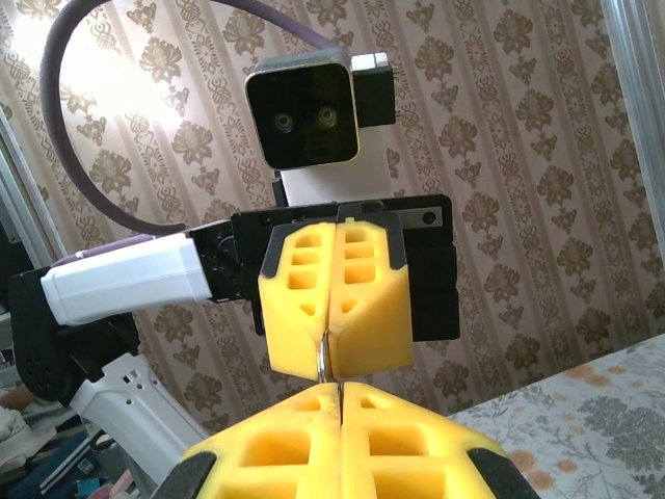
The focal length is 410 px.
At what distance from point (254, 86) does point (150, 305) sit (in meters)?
0.234

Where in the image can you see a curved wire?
[323, 359]

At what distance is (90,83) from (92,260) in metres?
0.441

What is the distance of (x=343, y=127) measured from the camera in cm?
17.1

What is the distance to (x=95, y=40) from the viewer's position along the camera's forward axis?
0.630 meters

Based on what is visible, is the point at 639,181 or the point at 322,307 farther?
the point at 639,181

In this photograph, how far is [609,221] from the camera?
2.382ft

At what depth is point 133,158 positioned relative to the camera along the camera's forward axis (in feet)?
2.149

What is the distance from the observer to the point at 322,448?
0.213ft

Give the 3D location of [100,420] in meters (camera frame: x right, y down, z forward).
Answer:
(-0.220, 0.160, 0.376)

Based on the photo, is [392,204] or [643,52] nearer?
[392,204]

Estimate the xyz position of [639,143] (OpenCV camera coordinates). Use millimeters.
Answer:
(534, -185, 705)

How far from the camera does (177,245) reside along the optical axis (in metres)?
0.301

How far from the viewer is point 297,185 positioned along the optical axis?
0.819 feet

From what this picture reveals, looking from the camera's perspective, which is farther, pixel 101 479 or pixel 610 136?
pixel 101 479

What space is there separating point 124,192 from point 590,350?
34.53 inches

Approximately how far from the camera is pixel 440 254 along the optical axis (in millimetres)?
185

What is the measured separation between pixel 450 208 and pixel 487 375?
652 mm
